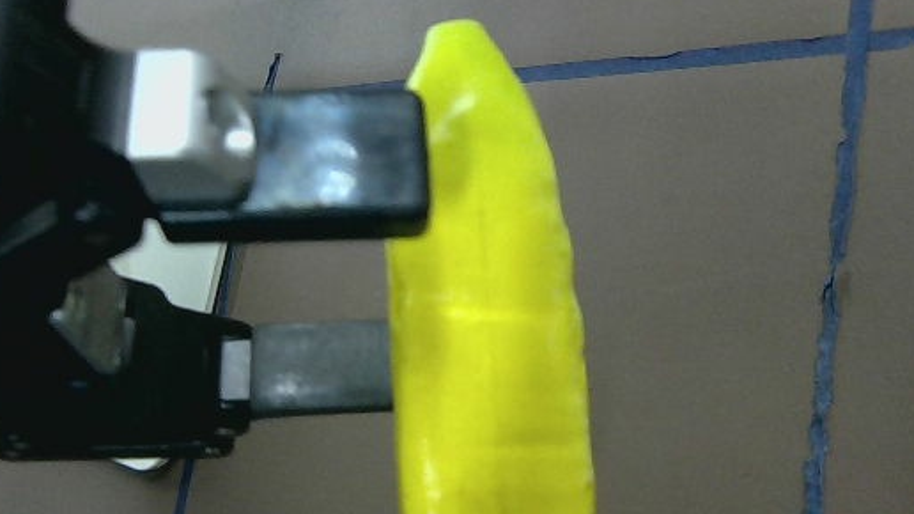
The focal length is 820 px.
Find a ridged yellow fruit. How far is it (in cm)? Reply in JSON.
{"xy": [487, 332], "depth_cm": 13.3}
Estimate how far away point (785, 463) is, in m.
0.355
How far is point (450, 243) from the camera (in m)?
0.137
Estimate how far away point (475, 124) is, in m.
0.140
